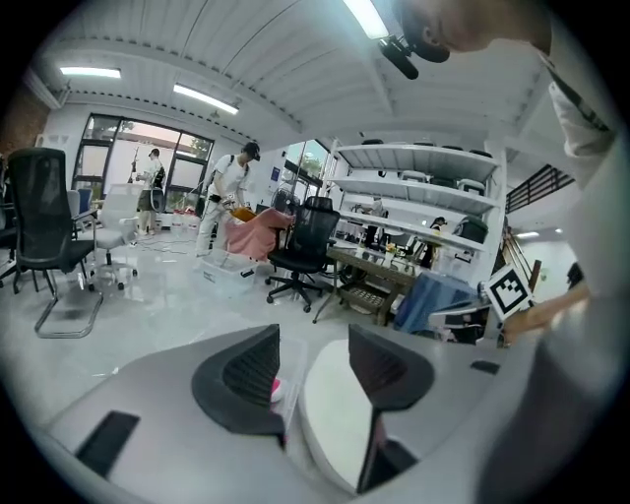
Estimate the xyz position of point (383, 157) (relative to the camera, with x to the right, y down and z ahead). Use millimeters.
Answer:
(886, -1208, 1632)

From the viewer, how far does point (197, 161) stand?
3085 mm

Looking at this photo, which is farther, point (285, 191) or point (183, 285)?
point (285, 191)

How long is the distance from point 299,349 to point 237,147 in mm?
5160

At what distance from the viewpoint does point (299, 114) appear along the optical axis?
7.836ft

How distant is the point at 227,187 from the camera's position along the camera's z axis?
1.57m

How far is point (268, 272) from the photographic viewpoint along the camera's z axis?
2.08 metres

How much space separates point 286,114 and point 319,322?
145.24 inches

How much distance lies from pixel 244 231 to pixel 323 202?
0.97 metres

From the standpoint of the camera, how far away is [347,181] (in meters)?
1.75

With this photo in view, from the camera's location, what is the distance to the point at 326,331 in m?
1.14

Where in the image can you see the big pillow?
[335, 423]

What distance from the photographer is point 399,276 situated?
2.612 ft

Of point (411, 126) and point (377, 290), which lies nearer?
point (377, 290)

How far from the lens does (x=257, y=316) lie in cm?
111.5

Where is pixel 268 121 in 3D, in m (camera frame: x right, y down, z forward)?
(-1.064, -2.973, 2.704)

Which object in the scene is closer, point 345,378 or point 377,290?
point 345,378

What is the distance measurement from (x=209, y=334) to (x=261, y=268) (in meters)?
1.68
